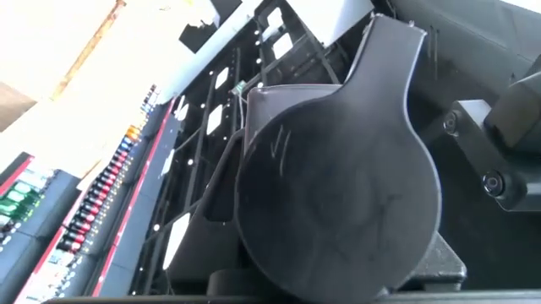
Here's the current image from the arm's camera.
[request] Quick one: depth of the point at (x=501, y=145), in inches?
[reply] That's 7.7 inches.
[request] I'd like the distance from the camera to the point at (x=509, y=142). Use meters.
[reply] It's roughly 0.192 meters from the lens.
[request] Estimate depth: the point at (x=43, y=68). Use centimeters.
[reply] Estimated at 60.8 centimeters.
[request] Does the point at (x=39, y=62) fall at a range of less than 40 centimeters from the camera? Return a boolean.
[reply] false
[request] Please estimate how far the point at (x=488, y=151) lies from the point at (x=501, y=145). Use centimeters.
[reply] Straight line: 0.9 centimeters.
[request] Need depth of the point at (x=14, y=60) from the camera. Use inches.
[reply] 23.3 inches or so.
